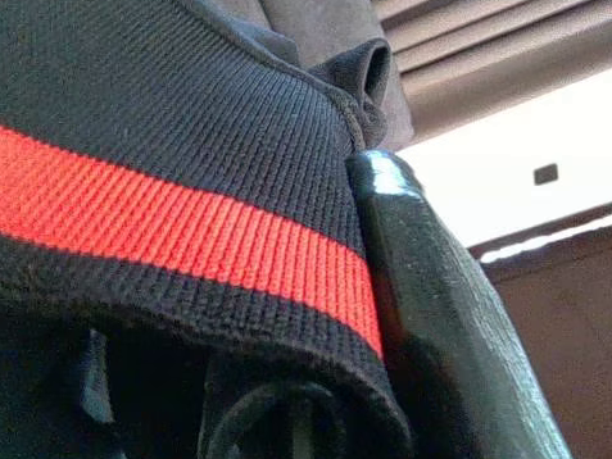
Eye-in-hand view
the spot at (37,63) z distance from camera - 6.2 centimetres.
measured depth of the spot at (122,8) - 7.6 centimetres.
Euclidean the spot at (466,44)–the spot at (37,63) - 126.9 centimetres.
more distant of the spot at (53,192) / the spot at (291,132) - The spot at (291,132).
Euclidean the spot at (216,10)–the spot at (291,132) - 3.5 centimetres.
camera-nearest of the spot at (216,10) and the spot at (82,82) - The spot at (82,82).
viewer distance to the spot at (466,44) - 119.7 centimetres.
